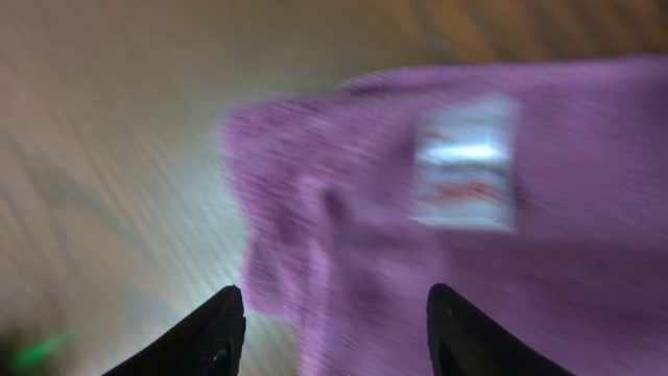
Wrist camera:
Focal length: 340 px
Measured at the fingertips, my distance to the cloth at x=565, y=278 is 102 mm.
